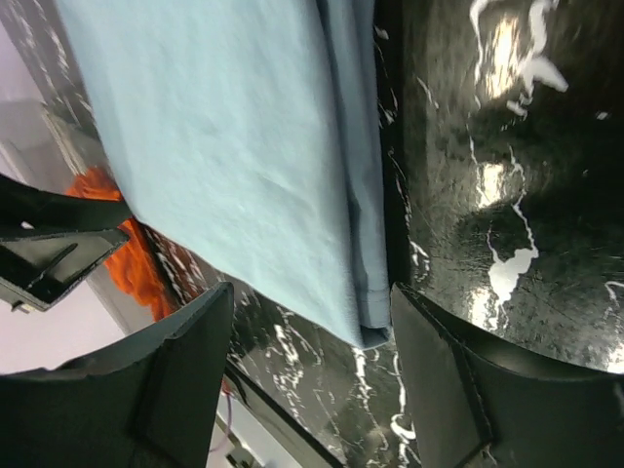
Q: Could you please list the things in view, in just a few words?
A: Light blue cloth, dark marbled table, black grippers, orange fabric
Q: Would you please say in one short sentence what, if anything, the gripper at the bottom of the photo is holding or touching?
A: Its fingers are open around the corner of a light blue cloth, and it doesn't clearly seem to be gripping it.
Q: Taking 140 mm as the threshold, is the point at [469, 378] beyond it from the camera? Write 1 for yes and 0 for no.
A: 0
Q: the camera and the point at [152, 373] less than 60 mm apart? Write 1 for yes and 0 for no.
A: 0
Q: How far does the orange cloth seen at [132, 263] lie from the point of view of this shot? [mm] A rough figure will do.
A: 590
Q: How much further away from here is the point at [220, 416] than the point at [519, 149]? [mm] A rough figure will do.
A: 791
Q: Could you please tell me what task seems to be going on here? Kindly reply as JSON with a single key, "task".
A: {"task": "folding a light blue cloth on a table"}
